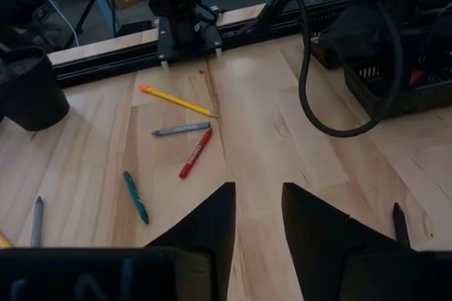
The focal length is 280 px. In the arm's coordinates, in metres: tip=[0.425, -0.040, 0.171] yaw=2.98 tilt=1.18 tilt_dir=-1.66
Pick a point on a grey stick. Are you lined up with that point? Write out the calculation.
Grey stick: at (180, 129)
Where the gripper would land if lowered straight down: below the image
Gap right in the image ≈ -0.123 m
Gap up in the image ≈ 0.250 m
Image right, in the arm's axes = (cos(yaw), sin(yaw)) = (cos(2.98), sin(2.98)) = (-0.987, 0.161)
Image up, in the arm's axes = (-sin(yaw), cos(yaw)) = (-0.161, -0.987)
Move = gap right × image right + gap up × image up = -0.123 × (-0.987, 0.161) + 0.250 × (-0.161, -0.987) = (0.081, -0.267) m
Goal = tip + move = (0.425, -0.040) + (0.081, -0.267) = (0.506, -0.307) m
Length of the move = √(0.081² + (-0.267)²) = 0.279 m
Lined up (within 0.02 m)? 0.279 ≥ 0.02, so no
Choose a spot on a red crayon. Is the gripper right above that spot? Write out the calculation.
Red crayon: at (194, 153)
Where the gripper would land if lowered straight down: below the image
Gap right in the image ≈ -0.096 m
Gap up in the image ≈ 0.196 m
Image right, in the arm's axes = (cos(yaw), sin(yaw)) = (cos(2.98), sin(2.98)) = (-0.987, 0.161)
Image up, in the arm's axes = (-sin(yaw), cos(yaw)) = (-0.161, -0.987)
Move = gap right × image right + gap up × image up = -0.096 × (-0.987, 0.161) + 0.196 × (-0.161, -0.987) = (0.063, -0.209) m
Goal = tip + move = (0.425, -0.040) + (0.063, -0.209) = (0.488, -0.249) m
Length of the move = √(0.063² + (-0.209)²) = 0.218 m
Lined up (within 0.02 m)? 0.218 ≥ 0.02, so no
